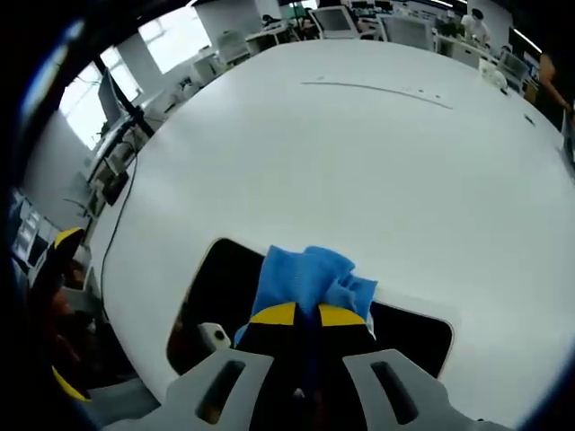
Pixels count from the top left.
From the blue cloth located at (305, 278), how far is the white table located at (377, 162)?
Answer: 14.1 centimeters
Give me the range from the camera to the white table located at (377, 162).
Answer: 18.0 centimeters
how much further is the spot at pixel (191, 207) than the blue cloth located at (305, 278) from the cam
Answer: 9.4 centimeters
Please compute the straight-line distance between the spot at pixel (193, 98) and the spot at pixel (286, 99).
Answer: 45.5 centimeters
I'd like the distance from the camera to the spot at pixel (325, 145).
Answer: 20.7 centimeters
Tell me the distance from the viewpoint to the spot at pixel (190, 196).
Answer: 22.2 centimeters
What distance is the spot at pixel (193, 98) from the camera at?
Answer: 48.8 centimeters
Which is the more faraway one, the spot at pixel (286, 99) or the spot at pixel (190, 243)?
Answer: The spot at pixel (286, 99)
